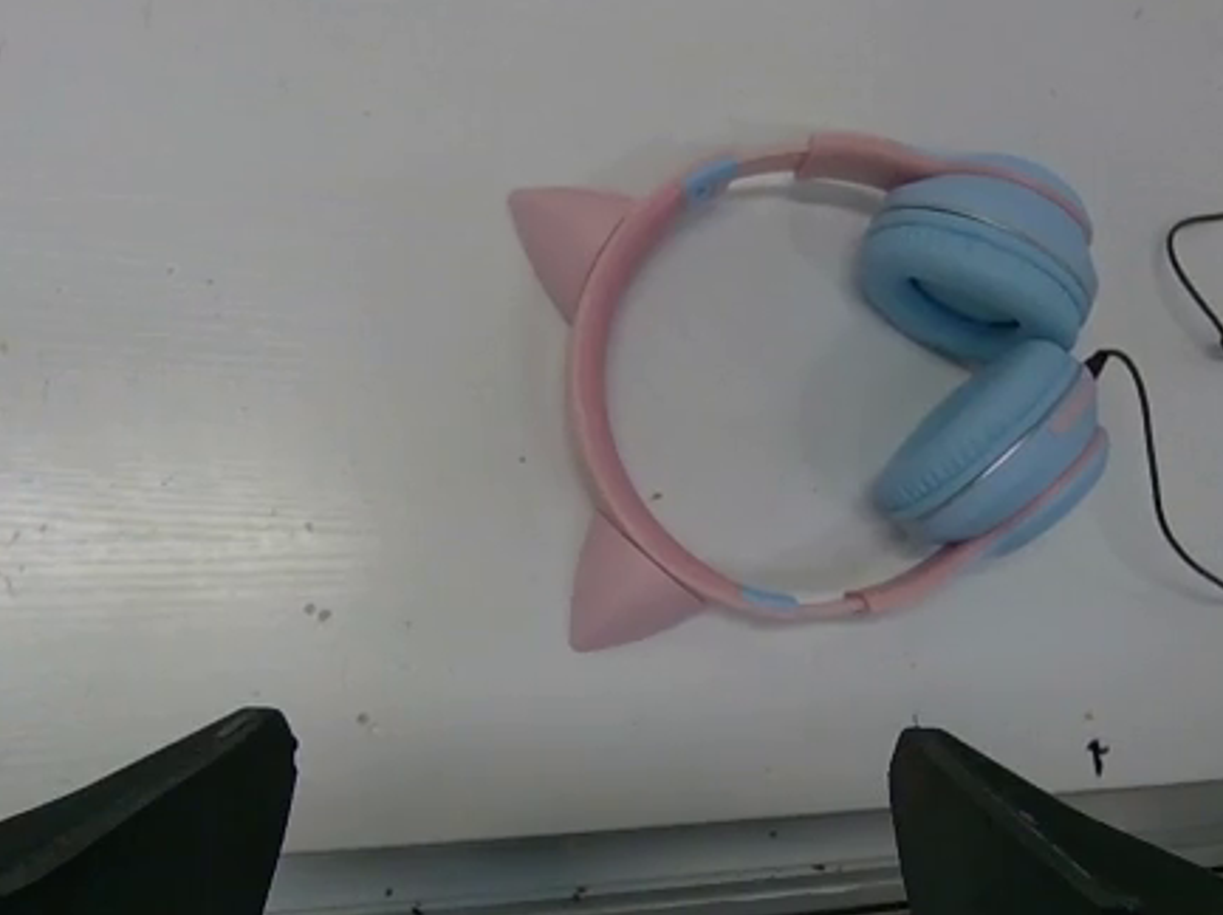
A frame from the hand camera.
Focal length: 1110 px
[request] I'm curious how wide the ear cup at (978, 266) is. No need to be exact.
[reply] 3 inches.
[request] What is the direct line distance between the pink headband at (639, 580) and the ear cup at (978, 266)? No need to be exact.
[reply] 6 inches.
